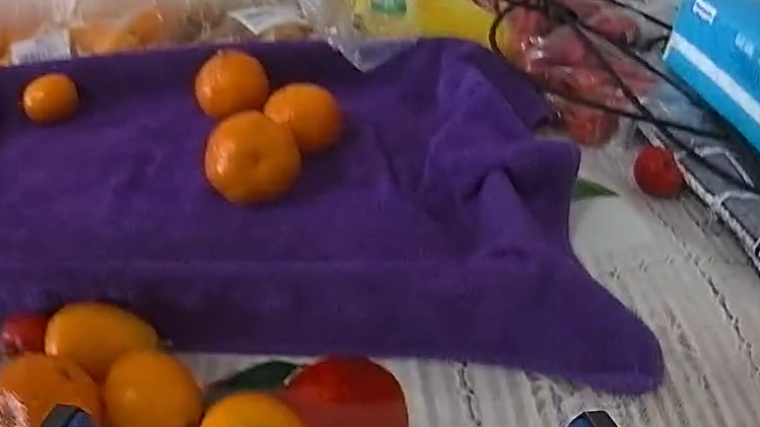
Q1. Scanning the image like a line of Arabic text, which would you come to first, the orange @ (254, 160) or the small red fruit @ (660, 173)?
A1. The small red fruit

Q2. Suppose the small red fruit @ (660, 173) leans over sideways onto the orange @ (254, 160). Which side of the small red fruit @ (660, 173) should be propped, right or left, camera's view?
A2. Left

